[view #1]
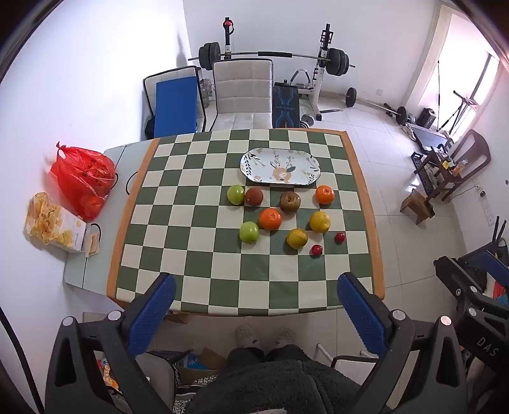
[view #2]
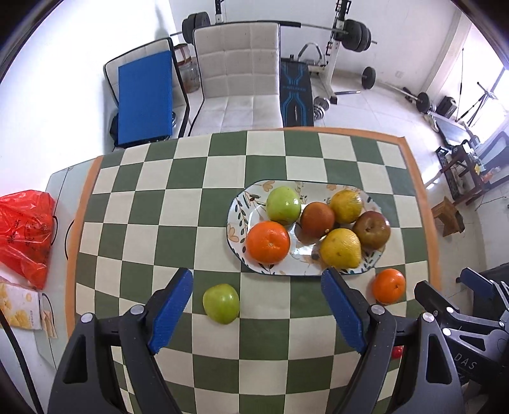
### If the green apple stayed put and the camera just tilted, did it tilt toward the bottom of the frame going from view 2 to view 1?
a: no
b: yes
b

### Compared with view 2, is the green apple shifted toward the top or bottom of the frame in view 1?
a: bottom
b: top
b

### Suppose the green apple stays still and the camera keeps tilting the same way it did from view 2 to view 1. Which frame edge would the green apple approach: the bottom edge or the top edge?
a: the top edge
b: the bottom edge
a

